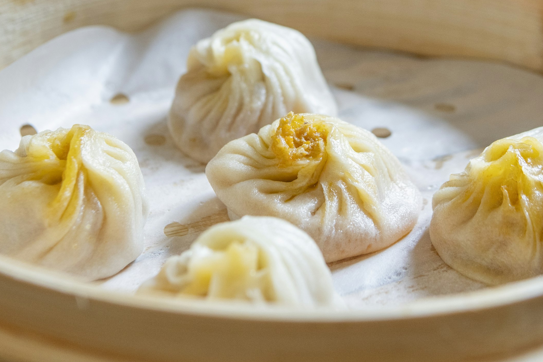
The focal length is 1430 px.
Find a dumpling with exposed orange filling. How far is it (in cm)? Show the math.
Pixel: (319, 183)
Endpoints: (215, 155), (419, 210)
Apparent size = sqrt((419 - 215)^2 + (210 - 155)^2) = 211 px
Real size: about 5.2 cm
Distance = focal length * real size / apparent size = 1430 * 5.2 / 211 = 35.2 cm
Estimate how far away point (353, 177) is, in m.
0.348
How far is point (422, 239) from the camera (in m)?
0.349
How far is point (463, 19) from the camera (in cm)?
40.1
